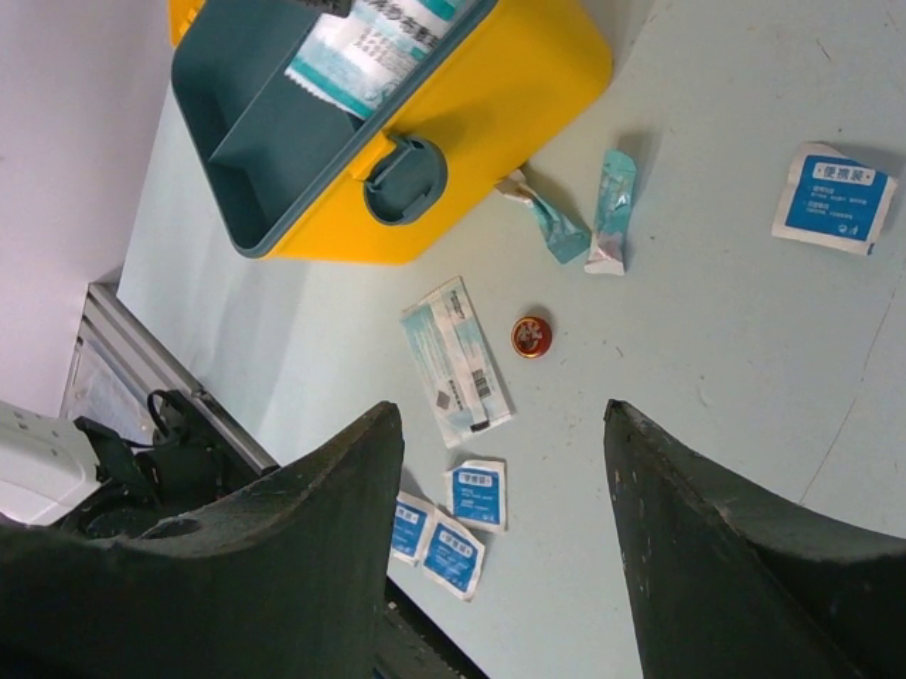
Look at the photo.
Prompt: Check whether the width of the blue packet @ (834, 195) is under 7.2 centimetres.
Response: yes

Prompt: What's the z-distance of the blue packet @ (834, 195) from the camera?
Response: roughly 28.8 centimetres

